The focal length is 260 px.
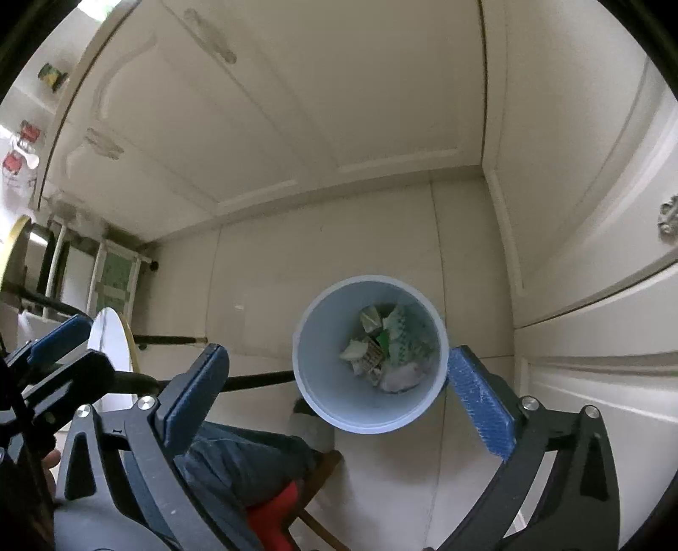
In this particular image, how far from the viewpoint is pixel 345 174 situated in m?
0.65

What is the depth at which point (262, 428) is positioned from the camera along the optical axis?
668 millimetres

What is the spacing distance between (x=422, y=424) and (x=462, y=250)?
44.6 cm

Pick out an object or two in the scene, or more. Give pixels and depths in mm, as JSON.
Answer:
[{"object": "trash", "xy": [382, 352], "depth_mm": 547}, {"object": "rack", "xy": [115, 276], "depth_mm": 888}]

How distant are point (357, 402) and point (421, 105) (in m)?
0.59

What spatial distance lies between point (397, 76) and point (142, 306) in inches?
54.85

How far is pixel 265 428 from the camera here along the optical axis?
664 mm

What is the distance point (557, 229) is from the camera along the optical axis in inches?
10.29

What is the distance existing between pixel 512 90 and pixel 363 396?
0.62m

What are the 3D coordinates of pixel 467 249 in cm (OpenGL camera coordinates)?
(33.4, 6.3, -59.9)

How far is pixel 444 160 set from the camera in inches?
22.36

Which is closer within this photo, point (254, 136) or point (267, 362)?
point (254, 136)

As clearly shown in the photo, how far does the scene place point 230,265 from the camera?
86.1 cm

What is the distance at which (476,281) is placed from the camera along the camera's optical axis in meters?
0.57

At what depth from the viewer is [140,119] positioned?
14.84 inches

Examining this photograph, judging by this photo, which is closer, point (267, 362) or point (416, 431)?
point (416, 431)

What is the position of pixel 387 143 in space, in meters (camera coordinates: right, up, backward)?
(0.118, 0.297, -0.530)

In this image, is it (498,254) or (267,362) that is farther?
(267,362)
